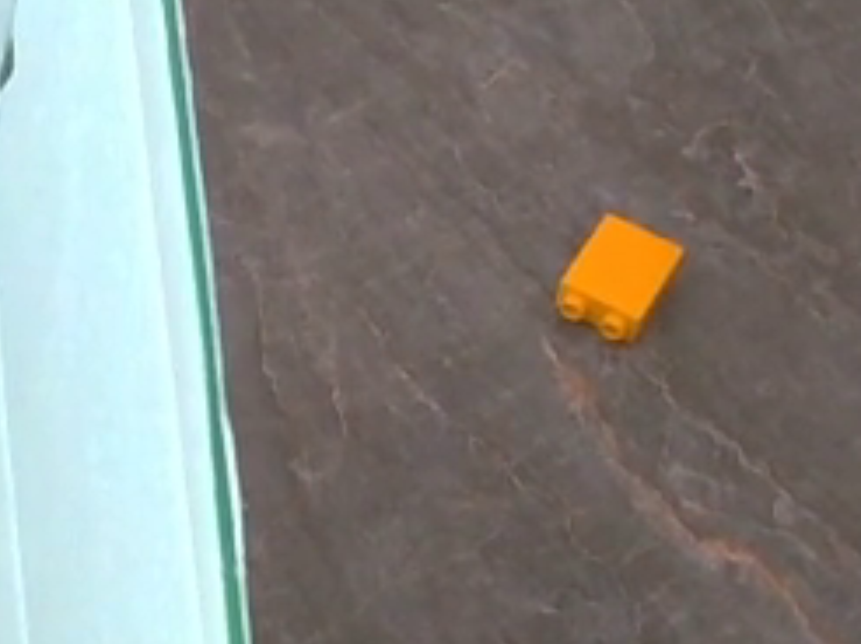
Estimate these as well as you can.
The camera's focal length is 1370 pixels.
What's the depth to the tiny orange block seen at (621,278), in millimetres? Roughly 494 mm.
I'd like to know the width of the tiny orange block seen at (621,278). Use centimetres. Roughly 3.5 cm.
